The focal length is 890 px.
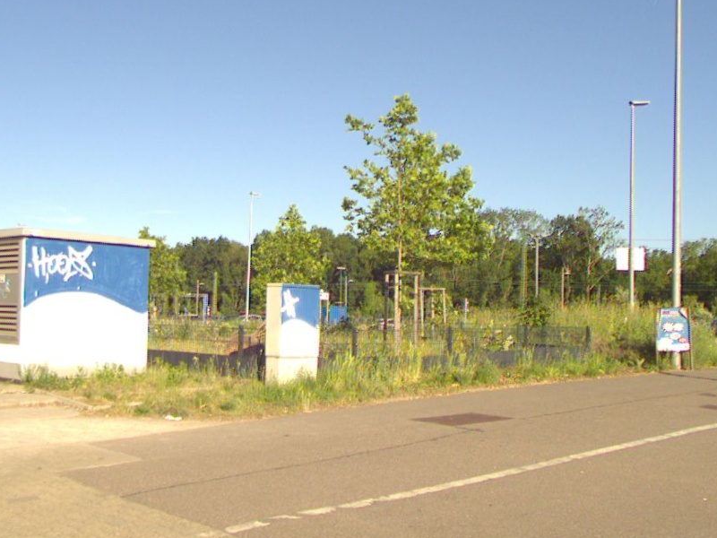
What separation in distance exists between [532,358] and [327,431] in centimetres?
798

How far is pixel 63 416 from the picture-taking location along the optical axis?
9388mm

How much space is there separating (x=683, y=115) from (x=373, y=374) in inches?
394

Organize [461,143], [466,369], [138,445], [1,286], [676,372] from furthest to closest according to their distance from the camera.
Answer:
[461,143] > [676,372] > [466,369] > [1,286] > [138,445]

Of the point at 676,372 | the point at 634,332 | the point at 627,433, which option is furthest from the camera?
the point at 634,332

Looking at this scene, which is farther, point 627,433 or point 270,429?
point 627,433

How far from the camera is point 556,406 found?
11216 mm

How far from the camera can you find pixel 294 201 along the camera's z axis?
36863 mm

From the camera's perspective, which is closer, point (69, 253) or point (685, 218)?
point (69, 253)

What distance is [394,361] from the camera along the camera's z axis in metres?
13.2

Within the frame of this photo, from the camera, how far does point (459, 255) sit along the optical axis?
27.4m

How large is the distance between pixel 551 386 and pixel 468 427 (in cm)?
447

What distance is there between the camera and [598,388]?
13452 millimetres

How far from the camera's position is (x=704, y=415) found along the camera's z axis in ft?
36.7

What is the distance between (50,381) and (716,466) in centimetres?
747

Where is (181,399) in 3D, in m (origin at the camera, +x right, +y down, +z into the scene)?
(-2.09, 1.47, 10.23)

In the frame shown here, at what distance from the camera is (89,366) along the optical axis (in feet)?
38.4

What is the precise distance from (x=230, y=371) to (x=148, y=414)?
2.76 meters

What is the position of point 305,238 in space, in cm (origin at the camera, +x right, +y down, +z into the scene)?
(-225, -124, 3688)

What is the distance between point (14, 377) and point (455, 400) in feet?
18.6

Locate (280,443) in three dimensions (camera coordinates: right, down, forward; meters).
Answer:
(-0.73, 1.55, 8.13)

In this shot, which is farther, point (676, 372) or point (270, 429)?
point (676, 372)

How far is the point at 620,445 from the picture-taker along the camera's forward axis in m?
9.02
